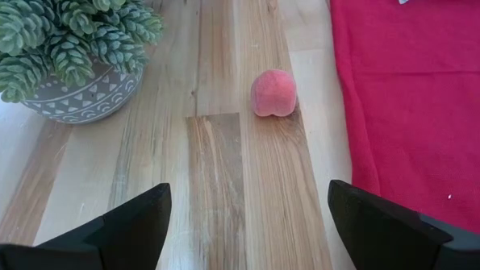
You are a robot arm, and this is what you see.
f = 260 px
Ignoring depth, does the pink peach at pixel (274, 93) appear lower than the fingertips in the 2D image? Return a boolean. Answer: false
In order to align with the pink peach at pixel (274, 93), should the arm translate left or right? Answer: right
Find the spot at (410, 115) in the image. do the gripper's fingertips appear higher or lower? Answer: lower
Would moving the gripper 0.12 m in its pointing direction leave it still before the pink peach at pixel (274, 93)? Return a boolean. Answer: false
